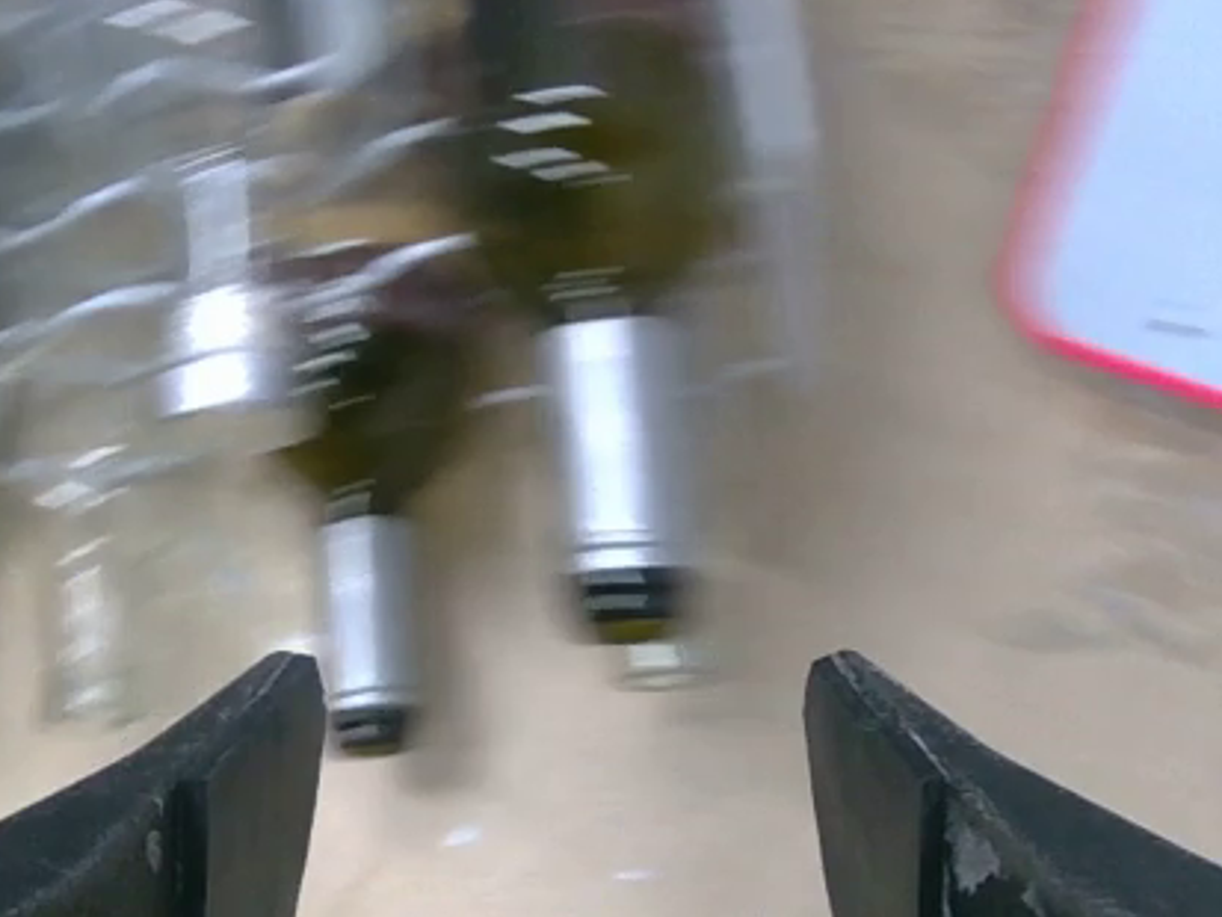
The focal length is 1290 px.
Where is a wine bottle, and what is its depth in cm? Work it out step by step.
Position in the image: (383, 317)
Edge pixels: (377, 246), (377, 752)
Size in the image = 752 − 246 = 506 px
True size ≈ 14.4 cm
Distance from the camera = focal length × true size / size in the image = 1290 × 14.4 / 506 = 36.7 cm
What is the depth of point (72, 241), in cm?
41.3
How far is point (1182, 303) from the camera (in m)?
0.389
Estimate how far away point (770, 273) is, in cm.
45.7
